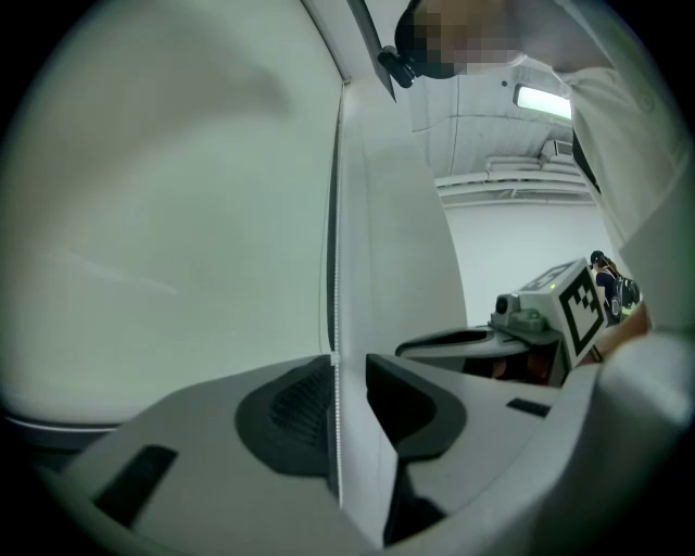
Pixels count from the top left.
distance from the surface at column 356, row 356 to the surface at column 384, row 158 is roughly 462 mm
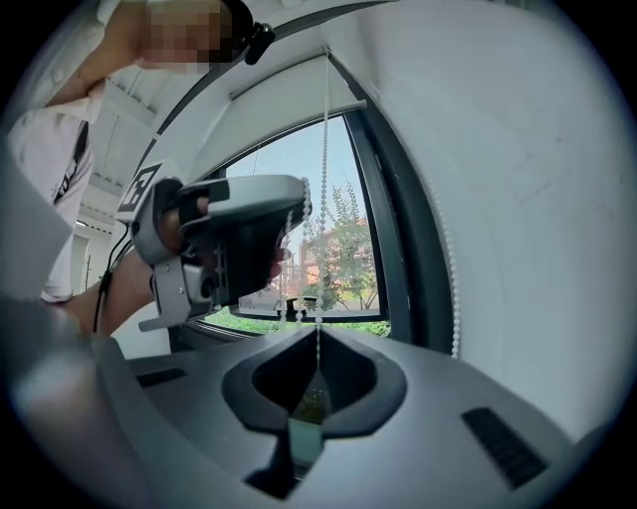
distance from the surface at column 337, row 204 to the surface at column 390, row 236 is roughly 281 mm
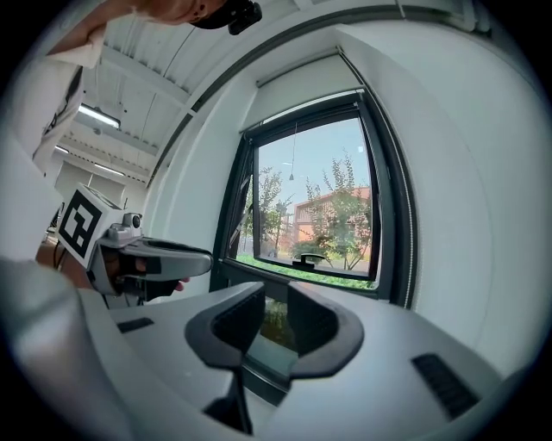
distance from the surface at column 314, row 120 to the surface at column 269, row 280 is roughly 744 mm
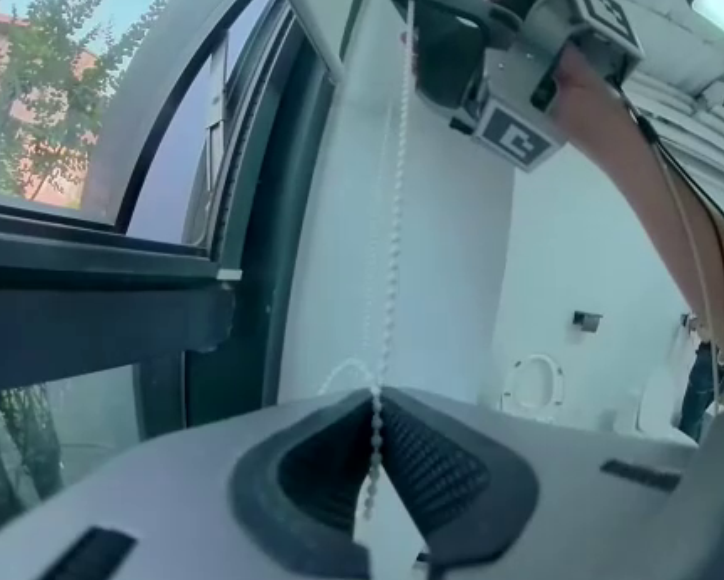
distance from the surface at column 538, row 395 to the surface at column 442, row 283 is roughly 1833 mm
